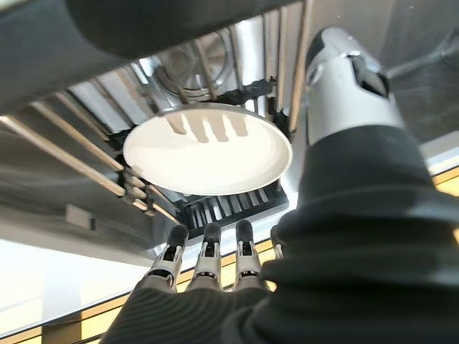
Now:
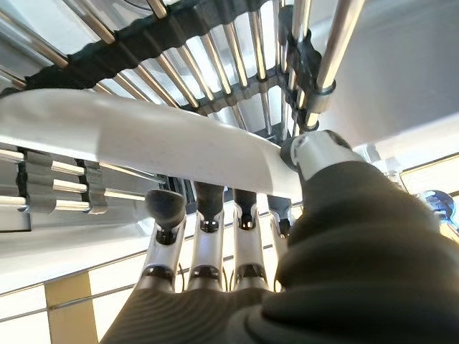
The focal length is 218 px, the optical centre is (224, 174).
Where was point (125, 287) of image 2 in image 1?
hidden
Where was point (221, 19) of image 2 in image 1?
[240, 101]
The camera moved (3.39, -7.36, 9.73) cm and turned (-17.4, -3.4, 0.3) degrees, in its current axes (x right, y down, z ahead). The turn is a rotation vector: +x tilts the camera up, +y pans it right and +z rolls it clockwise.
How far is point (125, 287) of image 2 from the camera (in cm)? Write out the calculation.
Match in image 1: hidden, so can't triangulate
Depth by eye ≈ 49.1 cm
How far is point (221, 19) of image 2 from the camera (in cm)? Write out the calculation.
Match in image 1: (240, 101)
Lens distortion: small
With the camera's turn undone = (240, 101) rotated by (17.4, 3.4, -0.3) degrees = (256, 15)
Disparity in x = 256 − 221 = 35 px
Pixels from centre = 256 − 224 = 32 px
Depth = (focal length × move right − pixels from centre × move ahead) ÷ disparity = (218 × 3.39 − 32 × 9.73) ÷ 35 = (739.02 − 311.36) ÷ 35 = 427.66 ÷ 35 = 12.2 cm
